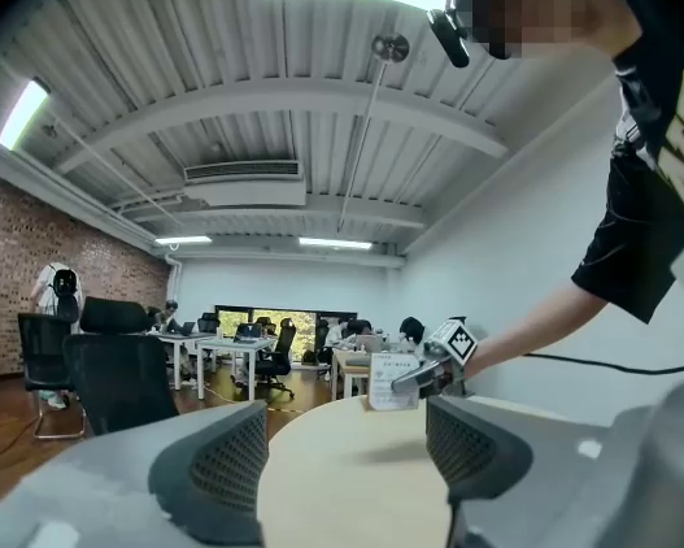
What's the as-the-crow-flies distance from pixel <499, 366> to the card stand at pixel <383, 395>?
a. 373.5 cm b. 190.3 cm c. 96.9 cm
b.
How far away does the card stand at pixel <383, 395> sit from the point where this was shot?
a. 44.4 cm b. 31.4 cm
b.
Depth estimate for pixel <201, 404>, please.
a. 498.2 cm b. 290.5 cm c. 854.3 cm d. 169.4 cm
d.
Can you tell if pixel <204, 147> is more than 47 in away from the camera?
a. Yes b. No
a.
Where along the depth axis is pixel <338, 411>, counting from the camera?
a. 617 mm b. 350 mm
a.
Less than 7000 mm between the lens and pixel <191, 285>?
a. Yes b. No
a.
